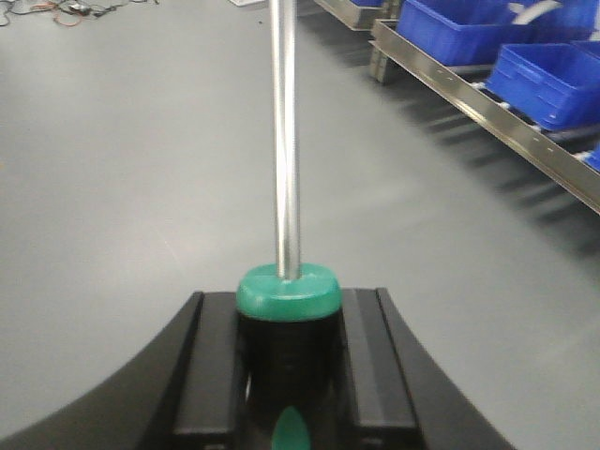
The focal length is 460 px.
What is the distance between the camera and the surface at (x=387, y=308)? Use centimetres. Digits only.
10.8
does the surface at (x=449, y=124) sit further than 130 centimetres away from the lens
Yes.
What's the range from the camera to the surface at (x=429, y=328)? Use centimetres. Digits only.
134.7
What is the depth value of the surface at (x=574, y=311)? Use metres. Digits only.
1.429
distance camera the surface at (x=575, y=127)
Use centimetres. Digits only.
156.2
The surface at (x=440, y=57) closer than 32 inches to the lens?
No.
